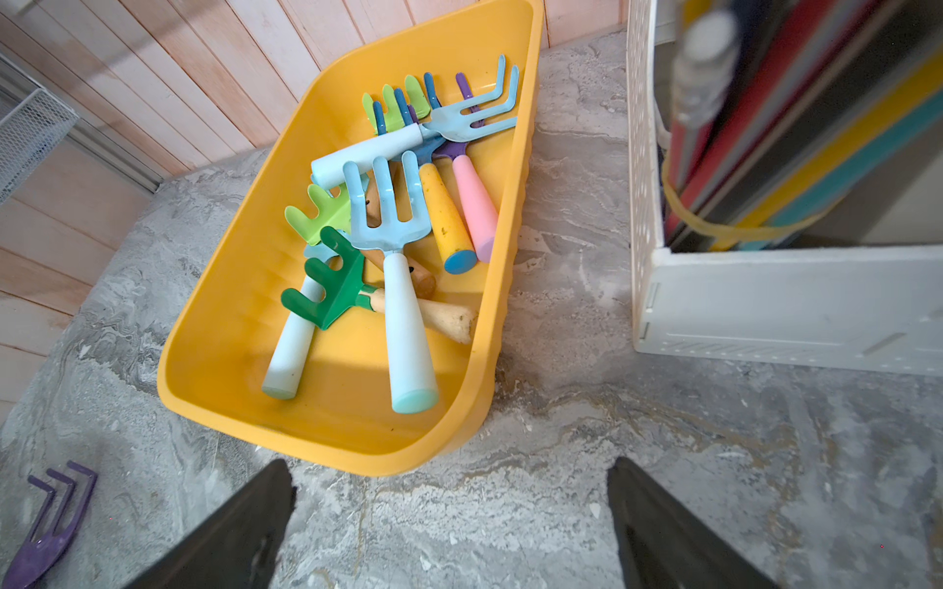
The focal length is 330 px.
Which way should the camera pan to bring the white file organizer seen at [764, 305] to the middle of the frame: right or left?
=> right
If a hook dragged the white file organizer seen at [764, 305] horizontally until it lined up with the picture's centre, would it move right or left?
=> left
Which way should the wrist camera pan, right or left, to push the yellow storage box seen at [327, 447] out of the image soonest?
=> right
